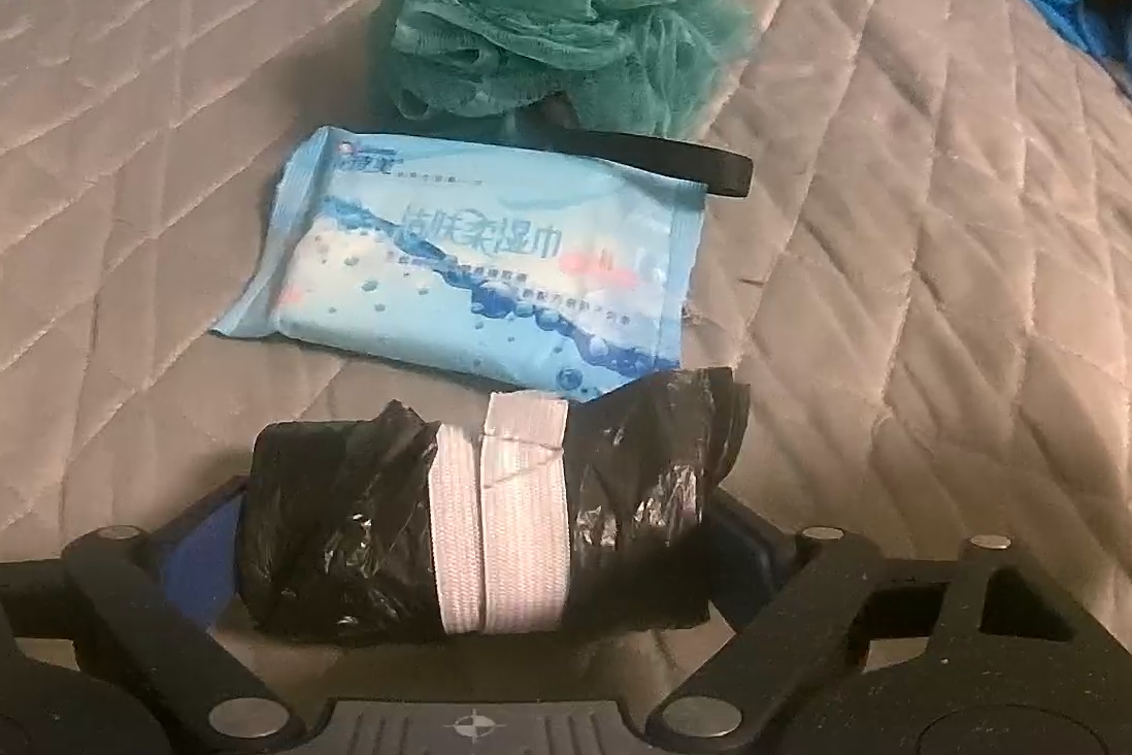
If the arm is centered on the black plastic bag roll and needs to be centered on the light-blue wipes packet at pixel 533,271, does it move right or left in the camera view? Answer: Right.
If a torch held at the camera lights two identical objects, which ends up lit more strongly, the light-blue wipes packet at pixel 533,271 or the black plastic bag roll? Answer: The black plastic bag roll.
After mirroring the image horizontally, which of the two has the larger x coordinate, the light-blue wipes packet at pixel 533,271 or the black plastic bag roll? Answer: The black plastic bag roll.
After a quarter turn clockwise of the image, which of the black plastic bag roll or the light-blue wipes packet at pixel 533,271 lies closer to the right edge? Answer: The light-blue wipes packet.
